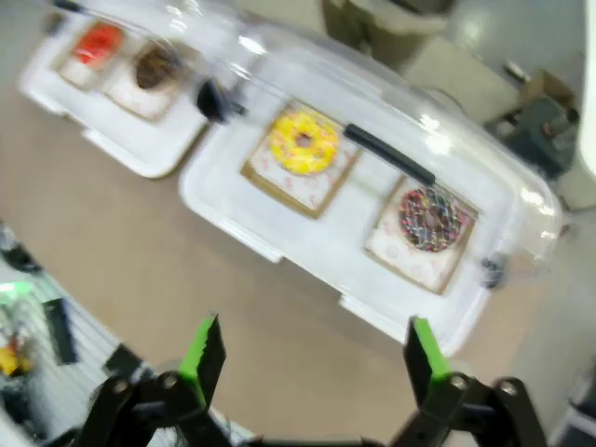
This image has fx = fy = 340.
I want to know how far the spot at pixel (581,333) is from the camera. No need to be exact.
Roughly 120 cm
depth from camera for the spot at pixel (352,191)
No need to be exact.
Roughly 48 cm
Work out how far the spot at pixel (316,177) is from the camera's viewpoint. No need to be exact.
Roughly 48 cm
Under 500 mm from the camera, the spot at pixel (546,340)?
No
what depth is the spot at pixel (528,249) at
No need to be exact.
Roughly 30 cm
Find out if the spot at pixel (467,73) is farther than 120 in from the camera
No
